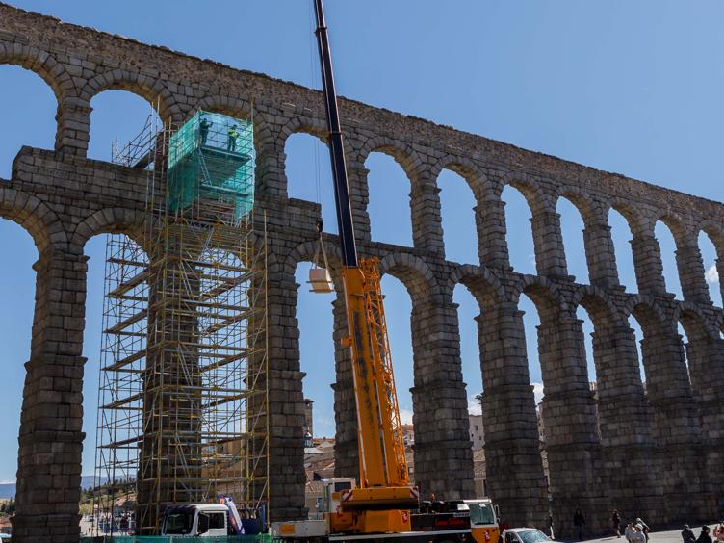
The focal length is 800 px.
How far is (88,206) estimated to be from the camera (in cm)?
2558

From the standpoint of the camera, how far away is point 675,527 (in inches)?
1420

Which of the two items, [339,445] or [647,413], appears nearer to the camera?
[339,445]

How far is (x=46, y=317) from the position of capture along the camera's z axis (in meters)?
23.8

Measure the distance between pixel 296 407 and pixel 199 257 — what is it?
5.91 meters

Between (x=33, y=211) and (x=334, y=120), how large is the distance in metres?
9.80

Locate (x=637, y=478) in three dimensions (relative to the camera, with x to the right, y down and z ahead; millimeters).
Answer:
(12164, 9112, 36028)

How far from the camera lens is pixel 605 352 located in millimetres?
38244

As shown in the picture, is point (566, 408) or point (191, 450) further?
point (566, 408)

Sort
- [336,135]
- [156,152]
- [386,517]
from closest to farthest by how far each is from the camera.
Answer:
[386,517] → [336,135] → [156,152]

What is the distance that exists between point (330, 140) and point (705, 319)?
2737 cm

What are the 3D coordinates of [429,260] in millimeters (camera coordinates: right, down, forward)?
(2764, -459, 32995)

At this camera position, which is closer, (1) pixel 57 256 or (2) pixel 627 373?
(1) pixel 57 256

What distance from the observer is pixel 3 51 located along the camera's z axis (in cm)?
2567

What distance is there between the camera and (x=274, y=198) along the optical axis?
29.5 m

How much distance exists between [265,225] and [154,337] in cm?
578

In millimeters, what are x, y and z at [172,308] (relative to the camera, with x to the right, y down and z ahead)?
(-5852, 1142, 24722)

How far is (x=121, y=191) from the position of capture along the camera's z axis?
26.5 m

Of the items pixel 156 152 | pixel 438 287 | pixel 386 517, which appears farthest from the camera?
pixel 438 287

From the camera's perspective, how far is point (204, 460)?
24.3 meters

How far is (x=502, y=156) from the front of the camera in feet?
124

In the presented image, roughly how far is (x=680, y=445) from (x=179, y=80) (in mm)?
27918

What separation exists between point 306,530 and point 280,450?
7.56 m
